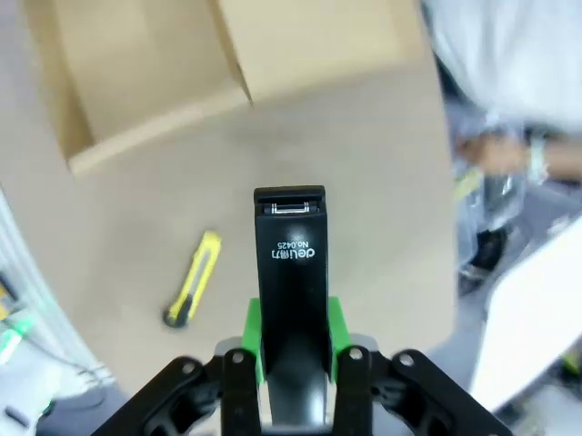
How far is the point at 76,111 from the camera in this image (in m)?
0.294

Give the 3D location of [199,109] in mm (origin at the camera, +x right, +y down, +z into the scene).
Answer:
(-79, -99, 262)

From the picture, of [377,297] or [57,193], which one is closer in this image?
[57,193]

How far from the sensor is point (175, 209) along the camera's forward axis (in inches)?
14.64

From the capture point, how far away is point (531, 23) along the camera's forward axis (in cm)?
28.8

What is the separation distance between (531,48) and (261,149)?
1.294 ft

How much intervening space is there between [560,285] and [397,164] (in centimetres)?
67.2

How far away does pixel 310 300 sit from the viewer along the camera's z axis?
0.409ft

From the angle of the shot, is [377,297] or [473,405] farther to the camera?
[377,297]

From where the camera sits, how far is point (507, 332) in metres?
0.646

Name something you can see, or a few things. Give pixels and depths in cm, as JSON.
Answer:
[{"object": "box", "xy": [136, 73], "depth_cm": 30.7}]

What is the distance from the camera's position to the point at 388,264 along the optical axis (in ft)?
1.547

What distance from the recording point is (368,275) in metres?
0.470

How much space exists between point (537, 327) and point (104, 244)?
1.003 m

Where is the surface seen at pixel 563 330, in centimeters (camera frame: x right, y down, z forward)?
(89.5, 34.7, 77.5)

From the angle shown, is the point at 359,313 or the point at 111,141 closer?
the point at 111,141

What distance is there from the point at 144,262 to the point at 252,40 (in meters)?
0.290

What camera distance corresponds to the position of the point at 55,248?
34.7cm
